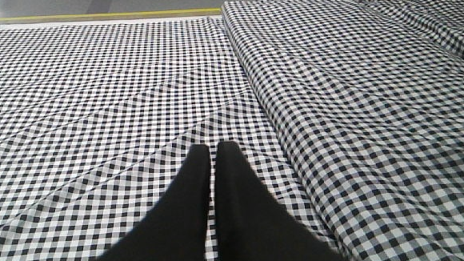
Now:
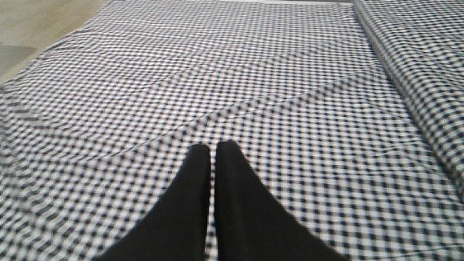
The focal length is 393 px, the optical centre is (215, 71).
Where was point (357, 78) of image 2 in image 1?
[229, 112]
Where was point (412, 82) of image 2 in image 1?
[283, 114]
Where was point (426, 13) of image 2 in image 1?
[293, 24]
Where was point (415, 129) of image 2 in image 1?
[292, 171]
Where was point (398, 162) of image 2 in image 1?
hidden
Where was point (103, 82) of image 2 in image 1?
out of view
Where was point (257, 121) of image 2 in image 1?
[110, 195]
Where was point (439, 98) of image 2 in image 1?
[311, 134]
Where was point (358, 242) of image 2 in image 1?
out of view
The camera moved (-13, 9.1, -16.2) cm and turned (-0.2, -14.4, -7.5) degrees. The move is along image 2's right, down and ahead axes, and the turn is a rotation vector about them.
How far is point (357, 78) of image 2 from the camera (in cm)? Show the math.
Match in image 1: (229, 112)
Lens distortion: small
Without the rotation = (229, 112) rotated by (0.2, 14.4, 7.5) degrees = (325, 120)
Shift in y = 120 − 78 = 42 px
Pixels from centre = 120 − 71 = 49 px
Depth = (focal length × move down − pixels from centre × move ahead) ÷ shift = (393 × 9.1 − 49 × (-16.2)) ÷ 42 = (3576.3 − (-793.8)) ÷ 42 = 4370.1 ÷ 42 = 104.1 cm
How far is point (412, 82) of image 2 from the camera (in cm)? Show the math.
Match in image 1: (283, 114)
Lens distortion: small
Without the rotation = (283, 114) rotated by (0.2, 14.4, 7.5) degrees = (385, 132)
Shift in y = 132 − 82 = 50 px
Pixels from centre = 132 − 71 = 61 px
Depth = (focal length × move down − pixels from centre × move ahead) ÷ shift = (393 × 9.1 − 61 × (-16.2)) ÷ 50 = (3576.3 − (-988.2)) ÷ 50 = 4564.5 ÷ 50 = 91.3 cm
